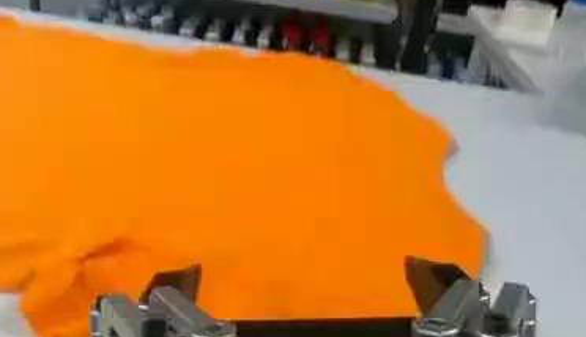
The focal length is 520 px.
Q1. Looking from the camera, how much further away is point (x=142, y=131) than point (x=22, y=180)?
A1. approx. 3.3 inches

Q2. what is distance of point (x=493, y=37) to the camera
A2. approx. 37.6 inches

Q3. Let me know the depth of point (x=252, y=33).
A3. approx. 58.4 inches

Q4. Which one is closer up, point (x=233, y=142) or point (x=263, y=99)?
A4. point (x=233, y=142)

